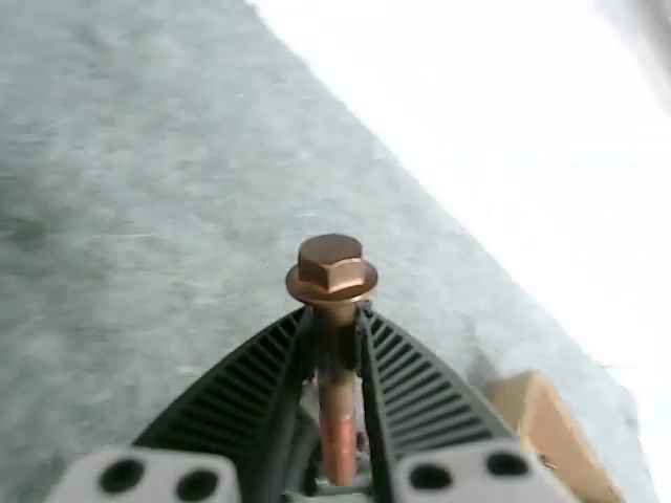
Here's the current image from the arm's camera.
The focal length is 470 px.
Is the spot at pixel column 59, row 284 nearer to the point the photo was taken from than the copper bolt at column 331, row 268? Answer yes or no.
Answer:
no
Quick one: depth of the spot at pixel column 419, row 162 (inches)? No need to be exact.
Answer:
Looks like 19 inches.
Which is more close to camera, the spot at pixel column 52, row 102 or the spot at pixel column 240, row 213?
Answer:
It looks like the spot at pixel column 52, row 102 is nearer.
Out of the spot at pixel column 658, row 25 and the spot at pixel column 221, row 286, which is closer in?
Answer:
Going with the spot at pixel column 221, row 286.
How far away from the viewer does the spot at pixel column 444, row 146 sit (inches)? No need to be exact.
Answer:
Roughly 18 inches.
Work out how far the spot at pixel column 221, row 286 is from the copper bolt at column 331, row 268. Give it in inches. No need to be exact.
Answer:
Around 6 inches, point to point.
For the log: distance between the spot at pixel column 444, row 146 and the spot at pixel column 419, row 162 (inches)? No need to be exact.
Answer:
About 1 inch, straight-line.
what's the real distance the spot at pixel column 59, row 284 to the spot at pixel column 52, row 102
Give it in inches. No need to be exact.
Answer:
Straight line: 4 inches.
